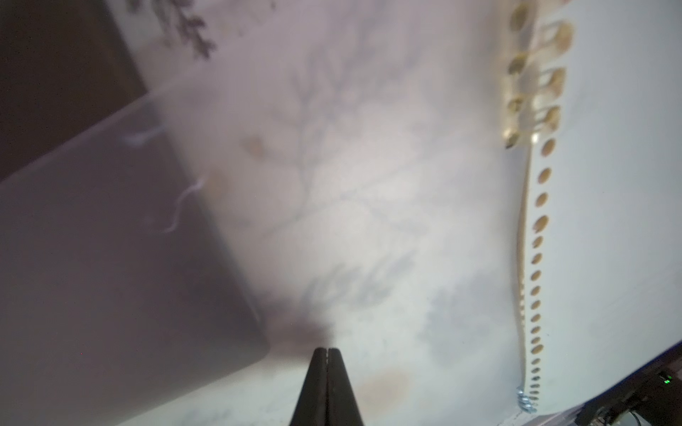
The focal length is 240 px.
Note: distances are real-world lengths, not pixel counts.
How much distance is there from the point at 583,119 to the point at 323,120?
0.089 m

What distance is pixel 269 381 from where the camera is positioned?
9.2cm

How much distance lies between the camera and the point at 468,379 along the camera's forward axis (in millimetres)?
145

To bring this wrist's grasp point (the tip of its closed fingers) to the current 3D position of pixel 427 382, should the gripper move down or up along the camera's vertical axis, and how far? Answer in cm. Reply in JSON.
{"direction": "down", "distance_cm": 3.2}

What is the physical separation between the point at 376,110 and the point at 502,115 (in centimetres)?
4.1

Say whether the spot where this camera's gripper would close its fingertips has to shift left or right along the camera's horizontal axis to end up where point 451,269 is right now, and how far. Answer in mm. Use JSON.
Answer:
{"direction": "right", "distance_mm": 48}

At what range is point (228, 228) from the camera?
6.6 cm

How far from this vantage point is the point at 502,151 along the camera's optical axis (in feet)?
0.256

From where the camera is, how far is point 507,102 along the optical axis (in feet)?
0.233

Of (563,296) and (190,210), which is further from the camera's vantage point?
(563,296)

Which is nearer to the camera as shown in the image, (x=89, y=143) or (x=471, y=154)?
(x=89, y=143)

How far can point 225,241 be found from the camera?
6.7cm

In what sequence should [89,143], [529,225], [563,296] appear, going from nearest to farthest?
[89,143] → [529,225] → [563,296]

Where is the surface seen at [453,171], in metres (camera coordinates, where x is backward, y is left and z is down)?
(-0.078, -0.039, -0.015)

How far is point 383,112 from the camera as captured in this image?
65 mm

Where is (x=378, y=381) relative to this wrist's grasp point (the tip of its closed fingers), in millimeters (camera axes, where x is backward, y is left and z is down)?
(-21, -22, 23)

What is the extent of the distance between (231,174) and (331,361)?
0.220ft

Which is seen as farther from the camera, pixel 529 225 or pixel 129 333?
pixel 529 225

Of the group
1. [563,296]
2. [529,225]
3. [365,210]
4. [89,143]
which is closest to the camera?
[89,143]

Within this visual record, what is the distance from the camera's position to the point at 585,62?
7.1 centimetres

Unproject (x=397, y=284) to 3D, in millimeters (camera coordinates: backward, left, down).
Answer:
(-92, -25, 23)

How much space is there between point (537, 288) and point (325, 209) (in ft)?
0.387

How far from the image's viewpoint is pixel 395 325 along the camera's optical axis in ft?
0.331

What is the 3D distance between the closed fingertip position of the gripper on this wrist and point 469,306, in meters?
0.067

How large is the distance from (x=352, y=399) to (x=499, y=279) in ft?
0.273

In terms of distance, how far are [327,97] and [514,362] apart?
0.601 feet

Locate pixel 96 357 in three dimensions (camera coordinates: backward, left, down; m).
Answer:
(-0.070, 0.070, 0.038)
